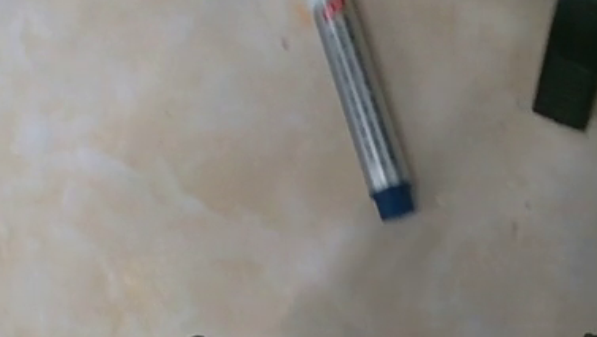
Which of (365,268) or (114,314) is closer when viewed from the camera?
(365,268)

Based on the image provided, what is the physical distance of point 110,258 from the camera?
7.87 inches

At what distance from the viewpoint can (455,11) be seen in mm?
170

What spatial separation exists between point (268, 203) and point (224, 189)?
0.043 feet

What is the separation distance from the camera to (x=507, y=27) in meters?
0.165

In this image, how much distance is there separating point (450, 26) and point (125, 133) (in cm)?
9.3

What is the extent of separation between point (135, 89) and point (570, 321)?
0.131 meters

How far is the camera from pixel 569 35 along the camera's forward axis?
0.423ft

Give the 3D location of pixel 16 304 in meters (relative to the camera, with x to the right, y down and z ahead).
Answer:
(-0.080, 0.040, 0.210)

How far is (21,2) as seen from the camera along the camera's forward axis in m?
0.216

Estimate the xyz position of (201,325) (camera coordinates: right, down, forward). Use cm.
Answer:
(-2.5, 4.2, 18.8)

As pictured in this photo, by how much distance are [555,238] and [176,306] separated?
0.102 metres

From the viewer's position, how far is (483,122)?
0.165 m

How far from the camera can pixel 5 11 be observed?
218 millimetres

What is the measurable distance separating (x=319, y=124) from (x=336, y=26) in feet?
0.081

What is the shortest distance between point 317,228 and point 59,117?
0.082m

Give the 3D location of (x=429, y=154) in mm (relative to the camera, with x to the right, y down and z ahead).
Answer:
(33, -4, 169)

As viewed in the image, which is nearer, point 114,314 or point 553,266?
point 553,266

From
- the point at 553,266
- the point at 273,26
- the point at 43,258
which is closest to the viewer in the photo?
the point at 553,266

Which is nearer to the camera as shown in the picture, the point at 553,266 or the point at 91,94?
the point at 553,266

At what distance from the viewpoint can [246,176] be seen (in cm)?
18.7

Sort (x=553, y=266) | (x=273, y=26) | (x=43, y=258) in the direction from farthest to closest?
(x=43, y=258) → (x=273, y=26) → (x=553, y=266)

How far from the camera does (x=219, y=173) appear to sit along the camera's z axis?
19.0cm
